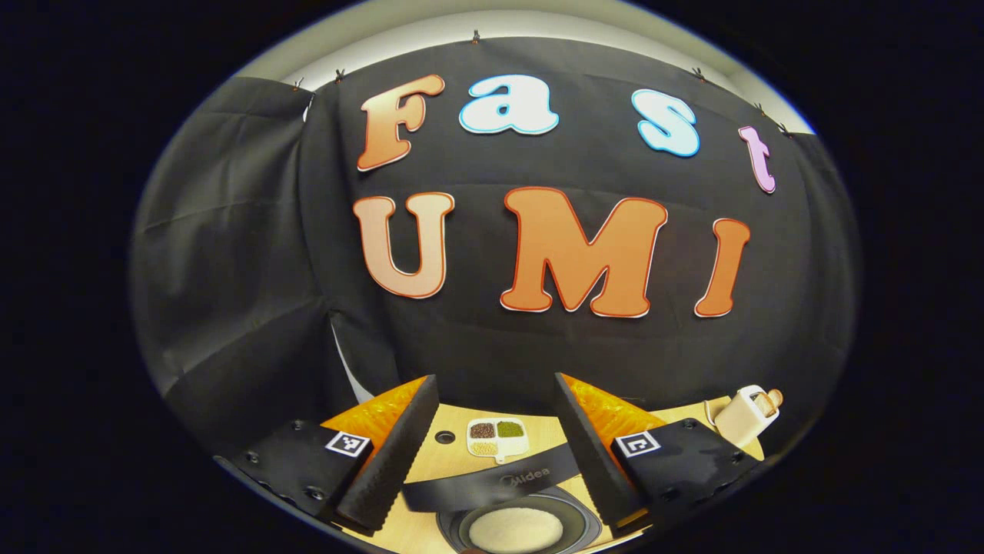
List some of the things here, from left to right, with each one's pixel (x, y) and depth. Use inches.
orange letter: [403, 104], 19.1 in
orange letter: [430, 210], 22.0 in
white container: [504, 447], 19.8 in
blue white letter: [520, 103], 17.3 in
orange letter: [551, 235], 20.1 in

